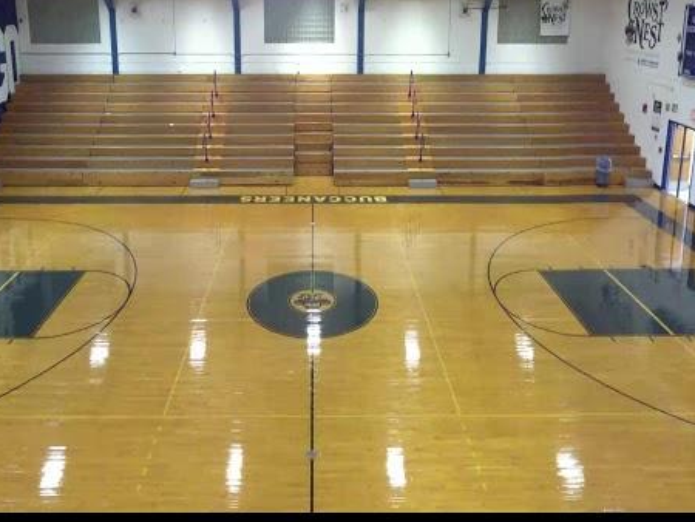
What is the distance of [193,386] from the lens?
8.98 m

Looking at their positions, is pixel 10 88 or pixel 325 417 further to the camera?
pixel 10 88

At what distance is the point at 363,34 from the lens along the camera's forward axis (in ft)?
71.3

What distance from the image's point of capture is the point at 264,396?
882cm

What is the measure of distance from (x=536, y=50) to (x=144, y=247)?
13.3 meters

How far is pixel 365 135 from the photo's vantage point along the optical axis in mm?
20273

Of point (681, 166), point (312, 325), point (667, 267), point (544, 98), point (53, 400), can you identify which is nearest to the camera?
point (53, 400)

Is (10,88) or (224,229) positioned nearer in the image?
(224,229)

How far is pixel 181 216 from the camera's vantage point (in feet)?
52.5

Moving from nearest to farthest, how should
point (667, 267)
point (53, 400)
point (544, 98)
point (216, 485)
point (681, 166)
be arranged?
point (216, 485) < point (53, 400) < point (667, 267) < point (681, 166) < point (544, 98)

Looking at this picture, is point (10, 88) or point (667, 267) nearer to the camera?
point (667, 267)

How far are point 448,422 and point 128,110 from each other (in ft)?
49.6

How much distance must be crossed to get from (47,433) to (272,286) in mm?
4734

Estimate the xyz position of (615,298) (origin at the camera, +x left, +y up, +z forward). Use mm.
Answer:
(-3896, -547, 11743)

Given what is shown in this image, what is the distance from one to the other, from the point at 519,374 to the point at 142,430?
435 cm

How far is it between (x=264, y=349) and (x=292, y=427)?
6.26ft

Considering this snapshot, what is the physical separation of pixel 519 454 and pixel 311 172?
12.9m

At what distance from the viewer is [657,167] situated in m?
18.8

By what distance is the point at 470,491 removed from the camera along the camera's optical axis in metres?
7.16

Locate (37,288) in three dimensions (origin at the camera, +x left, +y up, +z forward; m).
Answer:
(4.70, -0.41, 11.83)

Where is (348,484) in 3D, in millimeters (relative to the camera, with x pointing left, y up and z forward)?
(-4, -2016, 7235)

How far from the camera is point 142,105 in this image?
20.8 metres

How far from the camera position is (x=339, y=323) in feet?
35.3
